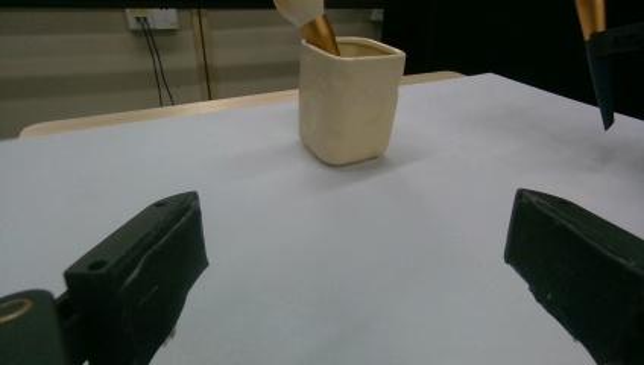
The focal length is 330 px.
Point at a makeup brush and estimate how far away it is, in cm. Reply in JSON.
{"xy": [321, 29], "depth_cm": 30.1}
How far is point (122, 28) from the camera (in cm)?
117.9
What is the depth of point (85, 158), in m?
0.321
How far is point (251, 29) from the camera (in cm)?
145.2
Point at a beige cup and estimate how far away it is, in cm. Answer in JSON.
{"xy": [350, 82], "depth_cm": 28.2}
